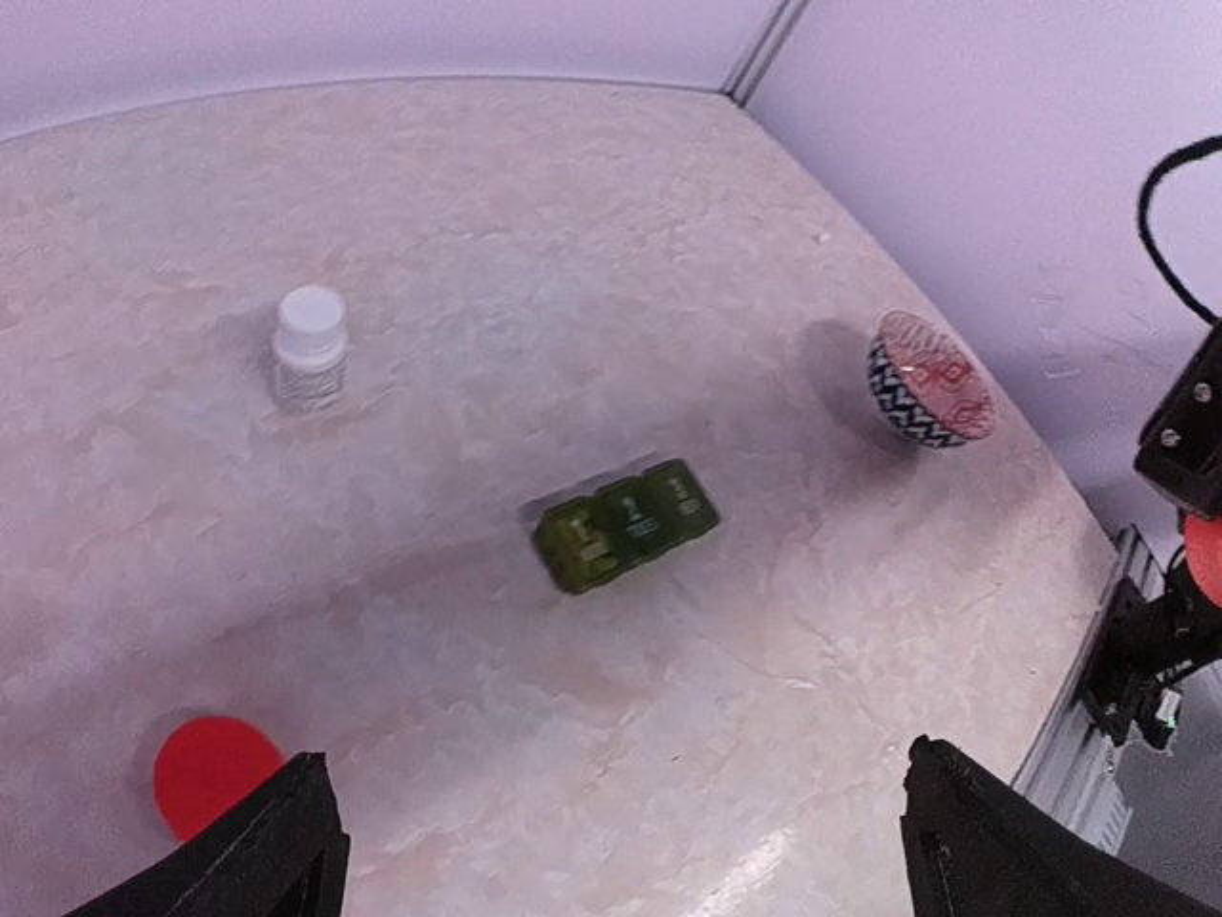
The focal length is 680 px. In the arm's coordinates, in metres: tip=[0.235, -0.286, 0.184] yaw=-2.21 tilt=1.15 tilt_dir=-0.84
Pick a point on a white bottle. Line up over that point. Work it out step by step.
White bottle: pixel (312, 335)
Going straight down, the gripper lands at: (436, 850)
Offset right in the picture ≈ -0.088 m
Offset up in the picture ≈ 0.184 m
Picture right, in the arm's axes = (cos(yaw), sin(yaw)) = (cos(-2.21), sin(-2.21)) = (-0.597, -0.803)
Picture up, in the arm's axes = (-sin(yaw), cos(yaw)) = (0.803, -0.597)
Move = offset right * picture right + offset up * picture up = -0.088 * (-0.597, -0.803) + 0.184 * (0.803, -0.597) = (0.200, -0.039) m
Target = tip + move = (0.235, -0.286) + (0.200, -0.039) = (0.435, -0.325) m
Length of the move = sqrt(0.200^2 + (-0.039)^2) = 0.204 m
Lined up before the move (within 0.02 m)? 0.204 >= 0.02, so no
